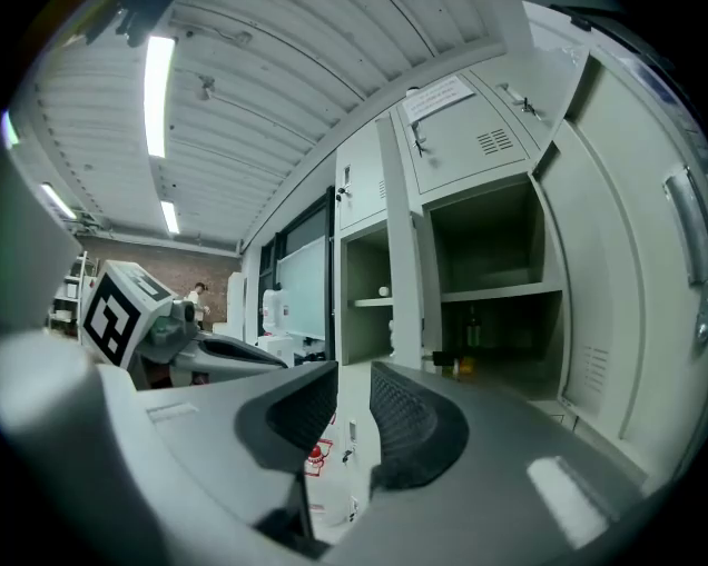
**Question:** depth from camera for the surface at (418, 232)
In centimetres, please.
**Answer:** The depth is 36.1 cm.

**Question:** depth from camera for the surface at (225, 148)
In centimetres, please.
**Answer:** The depth is 130.5 cm.

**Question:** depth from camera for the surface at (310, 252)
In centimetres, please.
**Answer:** The depth is 219.8 cm.

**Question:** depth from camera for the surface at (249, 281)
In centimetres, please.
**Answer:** The depth is 338.6 cm.

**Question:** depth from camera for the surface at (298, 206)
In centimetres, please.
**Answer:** The depth is 230.0 cm.

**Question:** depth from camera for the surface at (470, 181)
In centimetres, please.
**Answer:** The depth is 27.5 cm.

